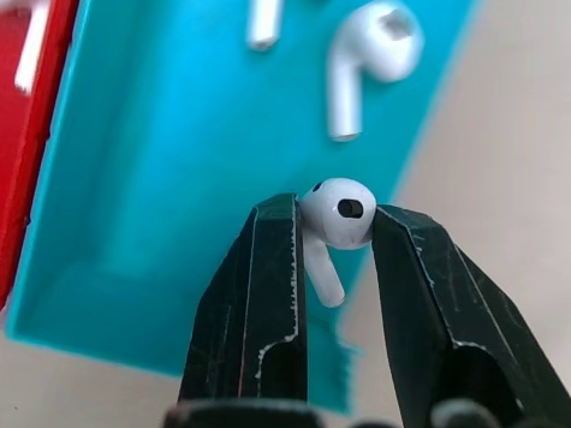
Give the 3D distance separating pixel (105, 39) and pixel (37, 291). 5.5 cm
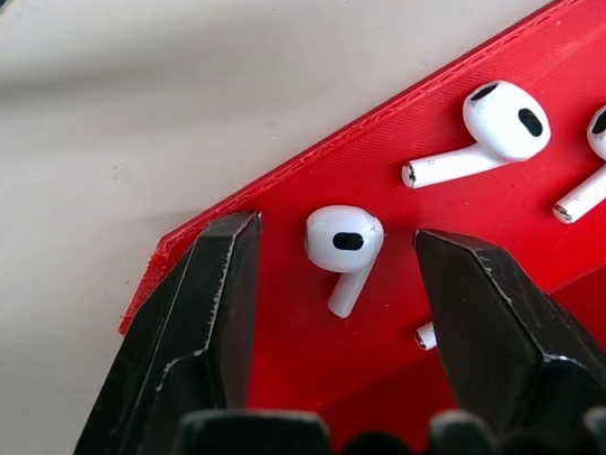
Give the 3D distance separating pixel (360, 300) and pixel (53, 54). 8.9 cm
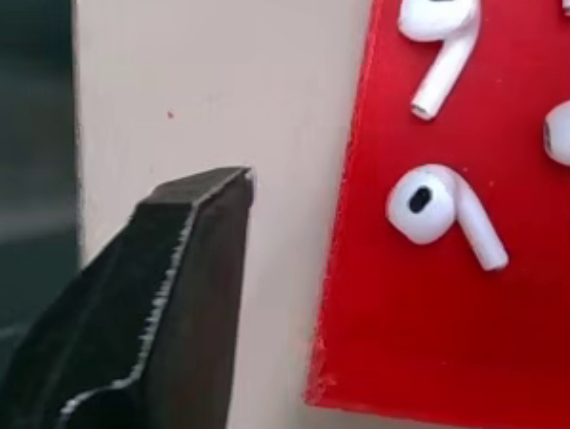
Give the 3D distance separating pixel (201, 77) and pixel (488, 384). 9.5 cm
